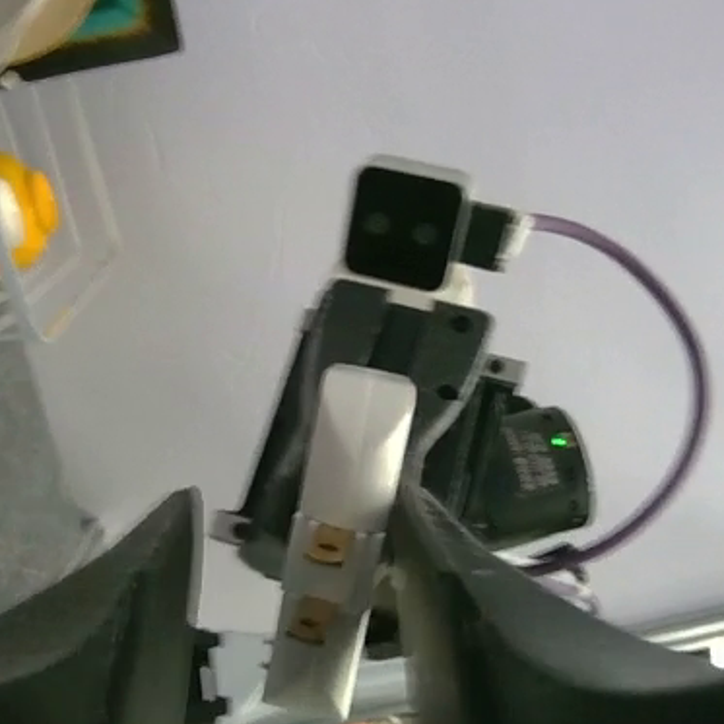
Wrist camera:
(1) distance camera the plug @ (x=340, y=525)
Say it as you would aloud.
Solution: thirteen centimetres
